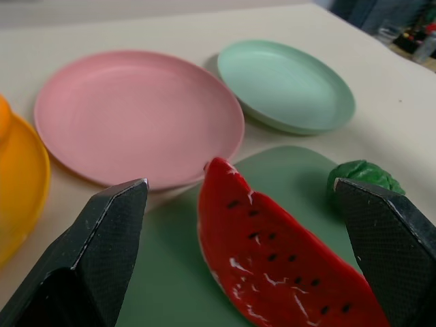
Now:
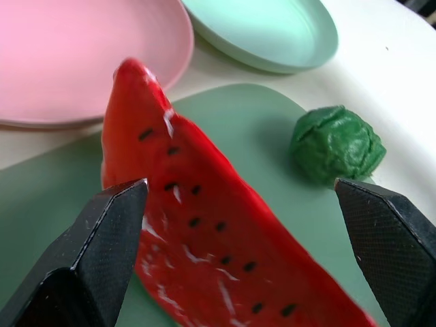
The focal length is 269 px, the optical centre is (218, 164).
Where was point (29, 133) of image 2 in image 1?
hidden
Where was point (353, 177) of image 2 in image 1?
hidden
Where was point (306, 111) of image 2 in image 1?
[336, 164]
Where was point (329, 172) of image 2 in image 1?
hidden
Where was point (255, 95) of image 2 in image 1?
[293, 155]
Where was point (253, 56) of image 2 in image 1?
[289, 125]
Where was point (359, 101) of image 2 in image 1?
[381, 151]
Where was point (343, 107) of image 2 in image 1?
[364, 160]
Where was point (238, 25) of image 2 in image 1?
[273, 100]
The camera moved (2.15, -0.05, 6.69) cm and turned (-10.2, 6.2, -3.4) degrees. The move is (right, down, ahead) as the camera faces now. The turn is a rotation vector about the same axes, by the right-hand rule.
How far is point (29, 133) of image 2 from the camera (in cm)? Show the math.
Same point in image 1: hidden, so can't triangulate
Depth by eye ≈ 15.1 cm
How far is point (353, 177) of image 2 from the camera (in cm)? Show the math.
Same point in image 1: hidden, so can't triangulate
Depth by eye ≈ 17.4 cm
